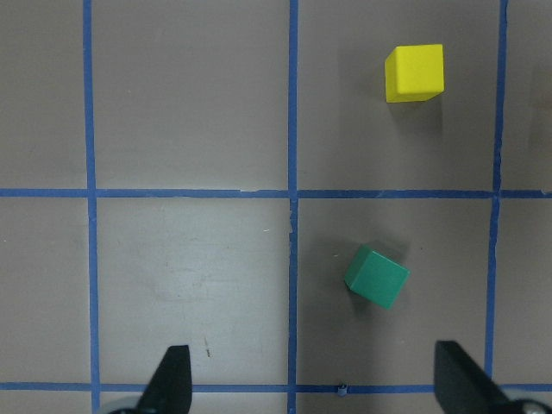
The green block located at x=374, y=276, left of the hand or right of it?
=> right
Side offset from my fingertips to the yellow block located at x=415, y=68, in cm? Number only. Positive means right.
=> +12.8
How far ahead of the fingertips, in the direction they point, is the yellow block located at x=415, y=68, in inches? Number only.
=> 11.0
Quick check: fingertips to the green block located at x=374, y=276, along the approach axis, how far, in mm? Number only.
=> 265
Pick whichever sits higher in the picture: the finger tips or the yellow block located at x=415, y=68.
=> the yellow block located at x=415, y=68
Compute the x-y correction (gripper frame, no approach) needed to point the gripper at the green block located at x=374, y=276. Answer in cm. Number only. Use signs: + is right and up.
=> (+8.9, -4.5)
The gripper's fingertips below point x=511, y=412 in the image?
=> no
